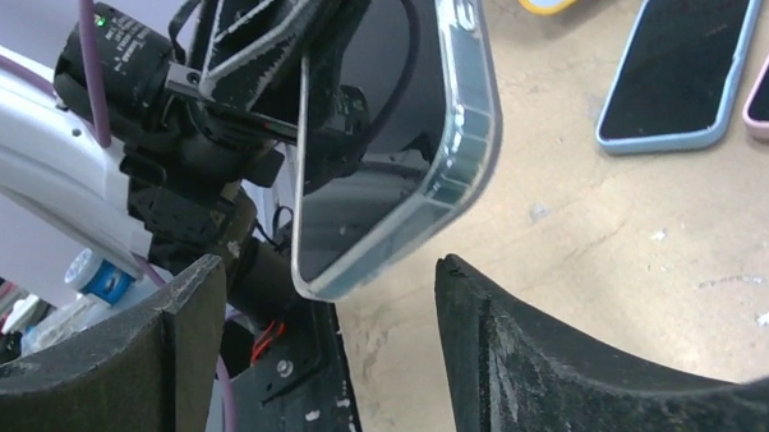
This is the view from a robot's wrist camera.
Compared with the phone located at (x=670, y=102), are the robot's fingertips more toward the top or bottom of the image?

The robot's fingertips are closer to the bottom edge than the phone located at (x=670, y=102).

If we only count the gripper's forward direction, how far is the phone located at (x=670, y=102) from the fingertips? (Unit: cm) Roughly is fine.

Around 19 cm to go.

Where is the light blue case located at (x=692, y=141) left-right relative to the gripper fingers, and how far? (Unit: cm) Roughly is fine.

Roughly 21 cm to the right for the light blue case.

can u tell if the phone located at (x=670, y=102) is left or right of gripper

Right for the phone located at (x=670, y=102).

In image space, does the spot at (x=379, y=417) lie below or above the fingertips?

In the image, the spot at (x=379, y=417) is below the fingertips.

